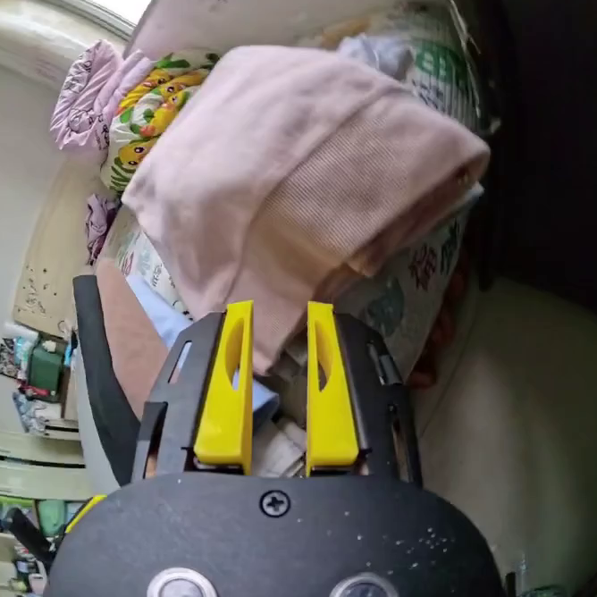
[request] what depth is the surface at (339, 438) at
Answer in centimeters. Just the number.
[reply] 6.3
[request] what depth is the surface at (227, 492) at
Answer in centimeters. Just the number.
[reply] 4.3
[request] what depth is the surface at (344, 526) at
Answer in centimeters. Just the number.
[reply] 3.8
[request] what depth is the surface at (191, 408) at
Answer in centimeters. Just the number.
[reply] 6.6
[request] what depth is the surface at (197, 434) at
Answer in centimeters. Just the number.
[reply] 6.1
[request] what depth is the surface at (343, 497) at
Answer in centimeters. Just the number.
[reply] 4.4
